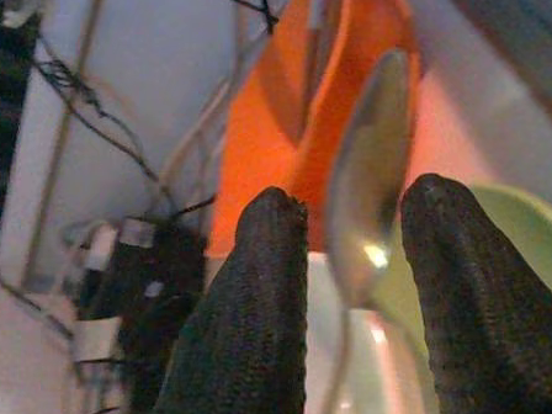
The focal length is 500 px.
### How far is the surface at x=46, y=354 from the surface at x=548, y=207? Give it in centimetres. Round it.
67 centimeters

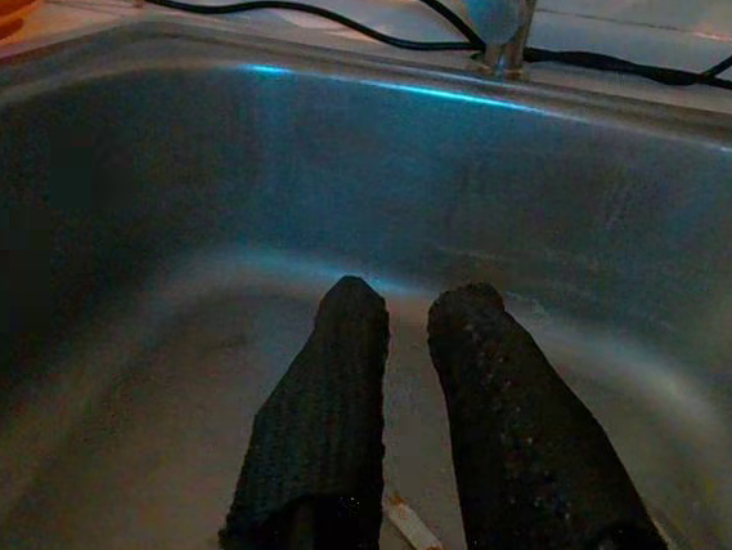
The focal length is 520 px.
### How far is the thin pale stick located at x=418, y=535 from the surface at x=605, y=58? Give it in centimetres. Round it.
34 centimeters

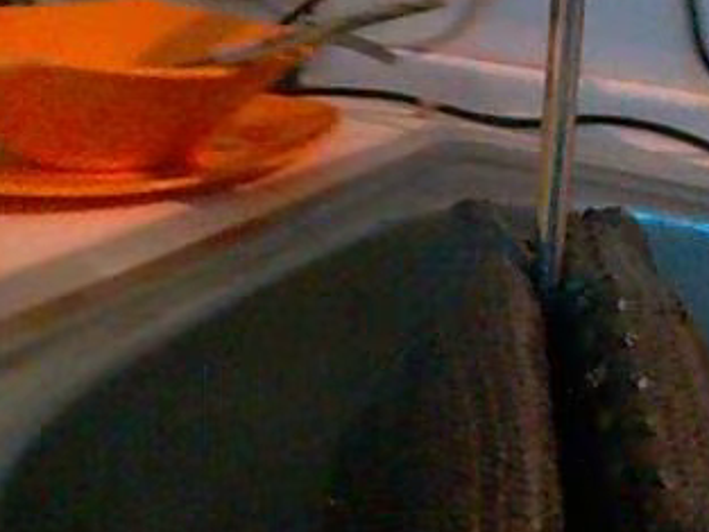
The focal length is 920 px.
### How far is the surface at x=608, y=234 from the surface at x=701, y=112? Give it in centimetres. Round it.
43 centimeters

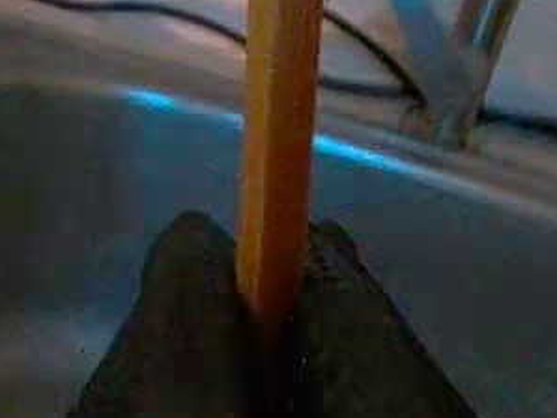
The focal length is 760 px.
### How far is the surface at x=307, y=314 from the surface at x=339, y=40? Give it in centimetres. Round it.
37 centimeters

